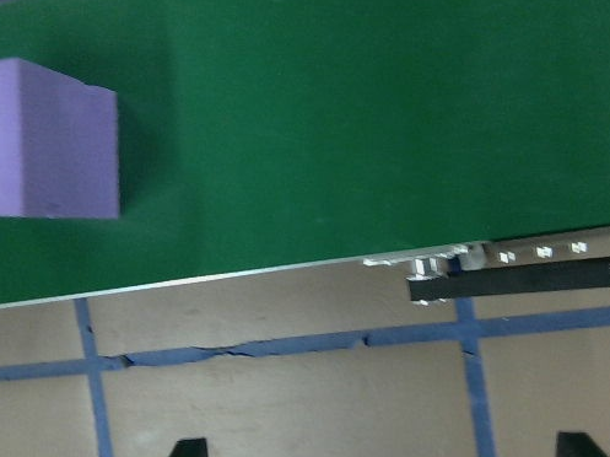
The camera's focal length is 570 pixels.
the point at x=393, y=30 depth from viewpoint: 24 cm
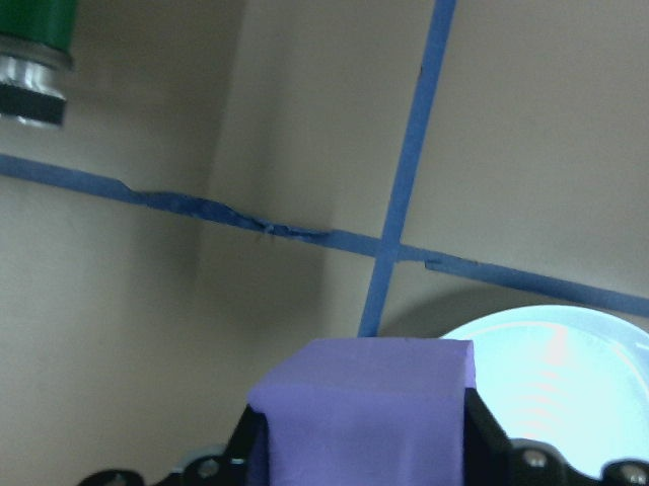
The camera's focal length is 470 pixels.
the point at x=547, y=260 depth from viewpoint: 25 cm
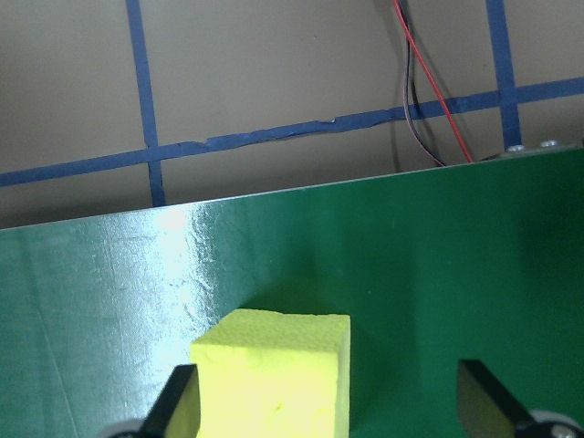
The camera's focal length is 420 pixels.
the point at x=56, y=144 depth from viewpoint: 32 cm
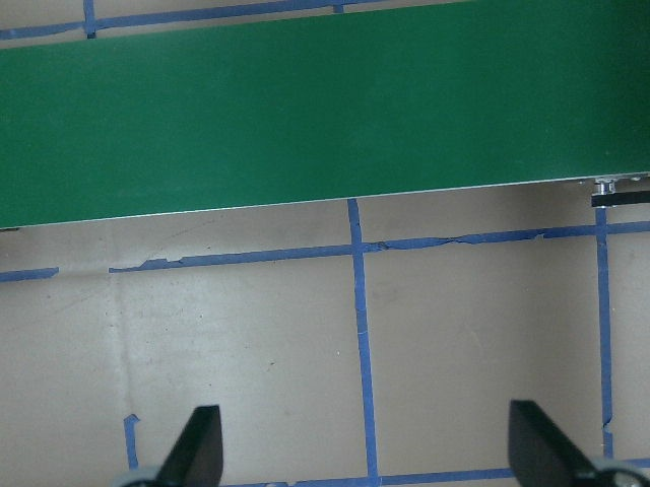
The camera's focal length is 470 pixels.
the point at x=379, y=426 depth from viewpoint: 49 cm
